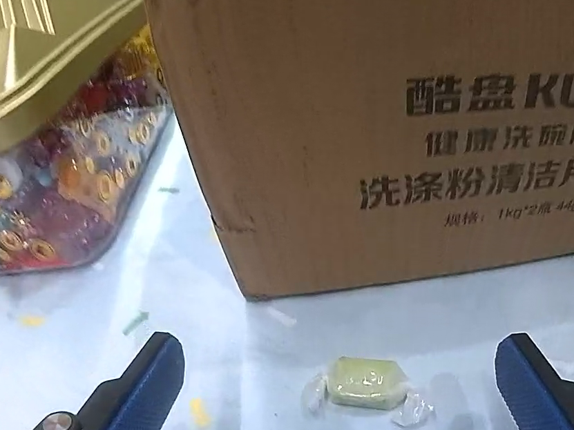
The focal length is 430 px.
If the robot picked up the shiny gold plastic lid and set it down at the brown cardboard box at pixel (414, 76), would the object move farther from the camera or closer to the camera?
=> Closer
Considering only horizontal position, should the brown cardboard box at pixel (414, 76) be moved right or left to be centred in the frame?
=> Left
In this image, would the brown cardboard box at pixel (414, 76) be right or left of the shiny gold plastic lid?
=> Right
